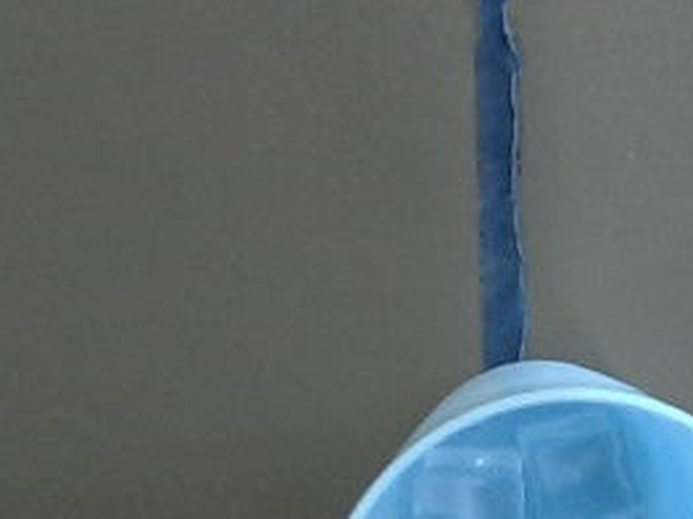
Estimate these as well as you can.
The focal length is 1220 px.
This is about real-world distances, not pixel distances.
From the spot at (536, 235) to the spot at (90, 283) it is 0.095 m.
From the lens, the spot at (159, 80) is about 0.265 m away.
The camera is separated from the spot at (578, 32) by 0.255 m.
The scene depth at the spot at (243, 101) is 0.264 m.
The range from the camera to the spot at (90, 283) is 0.270 m.
